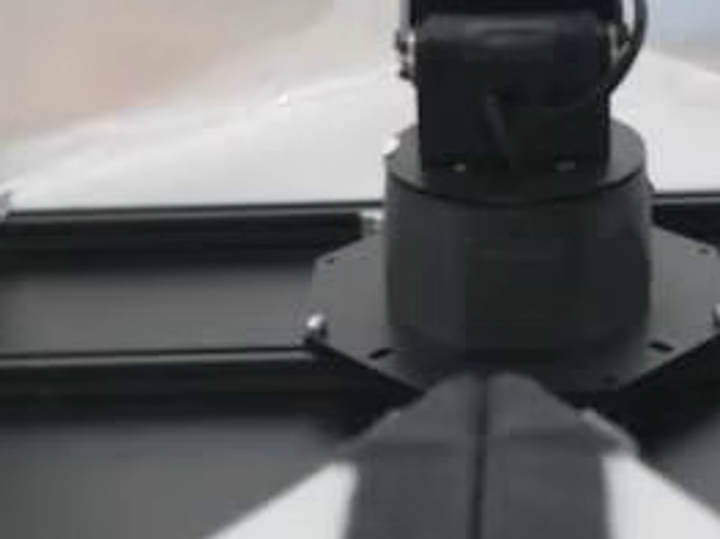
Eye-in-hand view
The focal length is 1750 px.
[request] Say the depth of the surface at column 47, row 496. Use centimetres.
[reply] 73.4 cm
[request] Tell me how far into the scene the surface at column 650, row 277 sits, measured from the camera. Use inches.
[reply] 32.0 in
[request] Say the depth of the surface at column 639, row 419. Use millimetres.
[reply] 767 mm
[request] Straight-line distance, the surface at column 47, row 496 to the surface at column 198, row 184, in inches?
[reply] 12.2 in
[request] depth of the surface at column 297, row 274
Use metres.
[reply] 0.927 m
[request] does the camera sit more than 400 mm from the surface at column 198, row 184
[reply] yes
